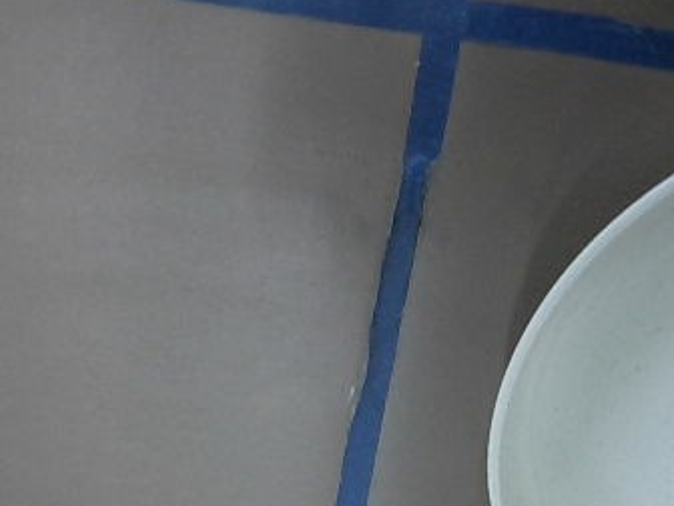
how far apart the point at (446, 59) and the point at (432, 334)
In inches, please. Roughly is fine. Tell me briefly. Best guess: 3 inches.
Based on this photo, what's the distance between the point at (350, 189) and the point at (51, 264)? In inches, please. Roughly is fine. Tell me briefly. Estimated: 3 inches.
The point at (610, 422) — depth? In inches, please. Roughly is fine. Tell me briefly. That's 11 inches.
Depth of the point at (350, 189) from the viewer? In inches, please. Roughly is fine. Tell me briefly. Approximately 10 inches.
I want to know how far the point at (446, 59) is from the camera. In inches, please. Roughly is fine. Tell me briefly. Around 10 inches.
What depth does the camera see the point at (638, 414) at? In inches, please. Roughly is fine. Tell me briefly. Maybe 11 inches.
